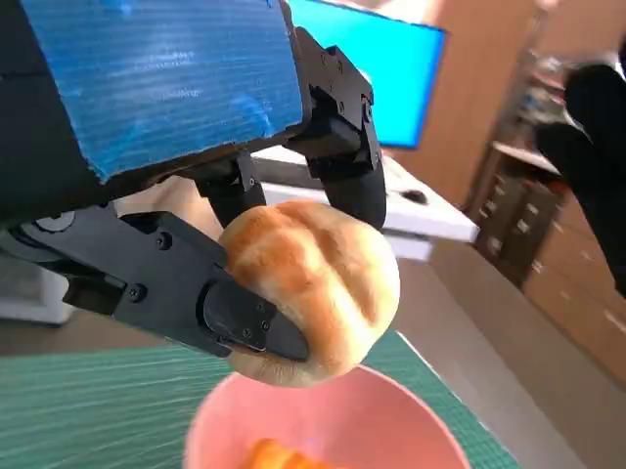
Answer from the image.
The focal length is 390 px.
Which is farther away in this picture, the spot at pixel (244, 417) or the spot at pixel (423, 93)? The spot at pixel (423, 93)
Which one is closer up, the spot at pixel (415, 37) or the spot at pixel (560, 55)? The spot at pixel (415, 37)
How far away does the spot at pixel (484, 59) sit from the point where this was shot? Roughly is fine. Roughly 2.4m
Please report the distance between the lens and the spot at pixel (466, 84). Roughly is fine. Roughly 2.5m
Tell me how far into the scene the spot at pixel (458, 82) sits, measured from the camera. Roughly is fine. Roughly 2.5m
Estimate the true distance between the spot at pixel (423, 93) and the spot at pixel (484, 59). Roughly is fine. Roughly 1.8m
